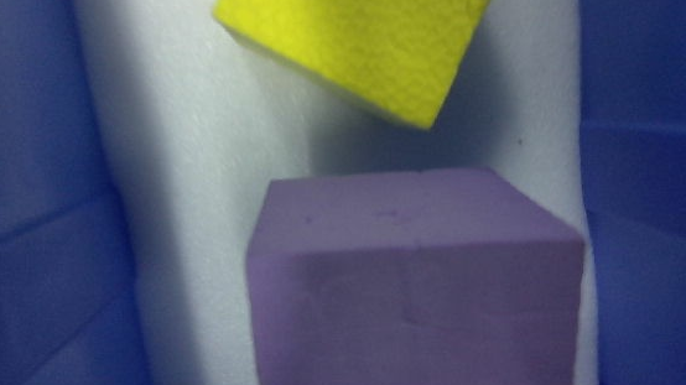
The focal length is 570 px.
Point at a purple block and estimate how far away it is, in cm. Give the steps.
Pixel: (416, 296)
Edge pixels: (253, 325), (576, 325)
Size in pixels = 576 - 253 = 323 px
True size ~ 5.5 cm
Depth = focal length * true size / size in pixels = 570 * 5.5 / 323 = 9.7 cm
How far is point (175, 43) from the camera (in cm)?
18.9
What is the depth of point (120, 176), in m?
0.195
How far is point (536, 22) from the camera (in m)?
0.199
